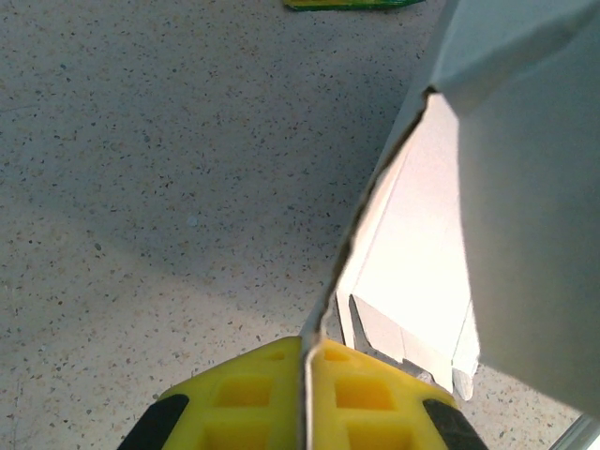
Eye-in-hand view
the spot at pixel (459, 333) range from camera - 22.9 cm
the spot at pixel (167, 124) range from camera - 27.6 cm
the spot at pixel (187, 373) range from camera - 23.6 cm
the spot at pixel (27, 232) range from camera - 23.9 cm
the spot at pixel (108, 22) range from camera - 28.7 cm
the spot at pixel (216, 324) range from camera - 24.7 cm
